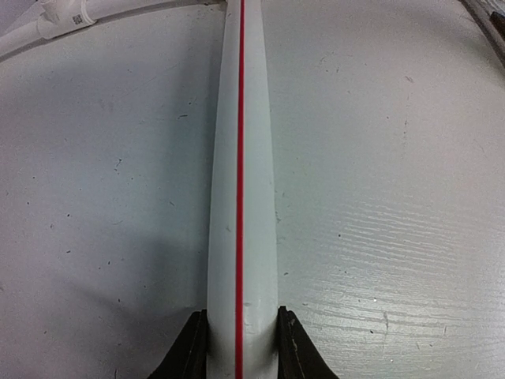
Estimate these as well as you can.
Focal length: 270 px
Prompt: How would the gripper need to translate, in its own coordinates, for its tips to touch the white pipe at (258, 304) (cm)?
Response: 0.4 to the right; 1.1 up; 0.1 back

